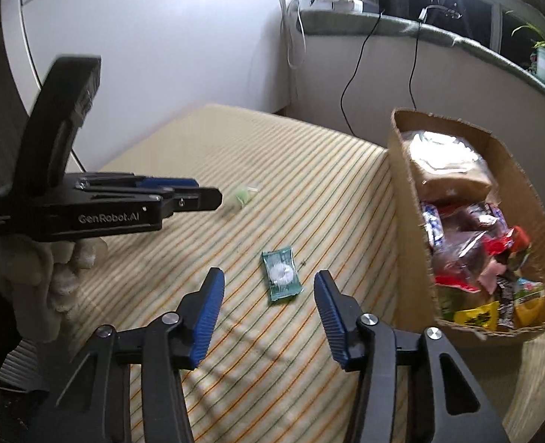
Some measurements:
the box seen at 403,189 vs pixel 216,71 nearer camera ... box seen at 403,189
further back: pixel 209,241 or pixel 270,49 ... pixel 270,49
depth at pixel 411,308 (cm) ... 11.7
pixel 378,178 distance from lens (cm) ... 24.0
pixel 289,275 z-depth (cm) ... 17.4
pixel 241,251 camera depth (cm) ... 19.6
